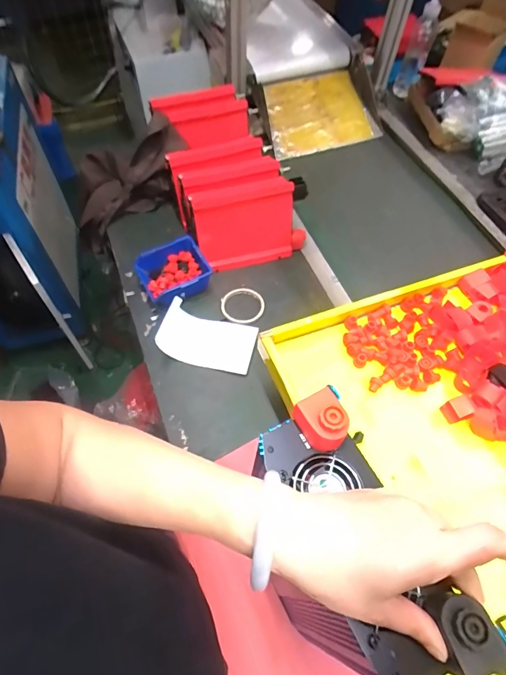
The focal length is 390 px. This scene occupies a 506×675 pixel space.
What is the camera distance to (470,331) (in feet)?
2.015

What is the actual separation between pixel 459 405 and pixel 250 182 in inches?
21.54

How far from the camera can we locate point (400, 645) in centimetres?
25.4

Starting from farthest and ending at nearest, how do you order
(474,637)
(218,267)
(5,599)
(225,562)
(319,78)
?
(319,78), (218,267), (225,562), (474,637), (5,599)

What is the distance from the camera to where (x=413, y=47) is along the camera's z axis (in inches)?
42.31

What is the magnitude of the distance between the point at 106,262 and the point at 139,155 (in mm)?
801

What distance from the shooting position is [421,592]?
10.62 inches

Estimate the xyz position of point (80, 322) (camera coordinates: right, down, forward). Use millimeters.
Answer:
(-619, -52, 1401)

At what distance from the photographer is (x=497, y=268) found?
67.4 centimetres

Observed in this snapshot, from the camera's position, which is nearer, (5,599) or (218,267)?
(5,599)

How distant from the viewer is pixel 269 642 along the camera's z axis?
0.524m

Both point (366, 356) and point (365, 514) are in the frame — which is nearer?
point (365, 514)

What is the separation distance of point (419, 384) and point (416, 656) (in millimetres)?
397

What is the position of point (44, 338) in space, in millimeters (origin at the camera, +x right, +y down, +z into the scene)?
(-723, 4, 1351)

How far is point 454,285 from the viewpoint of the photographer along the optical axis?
69.5 cm

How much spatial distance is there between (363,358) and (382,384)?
0.049 metres

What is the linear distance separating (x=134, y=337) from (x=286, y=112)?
90.8cm

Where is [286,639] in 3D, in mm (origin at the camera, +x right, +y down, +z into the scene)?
(45, 411, 526)

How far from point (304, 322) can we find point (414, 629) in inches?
17.17

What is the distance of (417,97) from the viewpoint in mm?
1067

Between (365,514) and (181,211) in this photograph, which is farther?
(181,211)

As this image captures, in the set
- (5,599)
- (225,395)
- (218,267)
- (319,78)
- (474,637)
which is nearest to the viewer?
(5,599)

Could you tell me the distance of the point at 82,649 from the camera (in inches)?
7.45
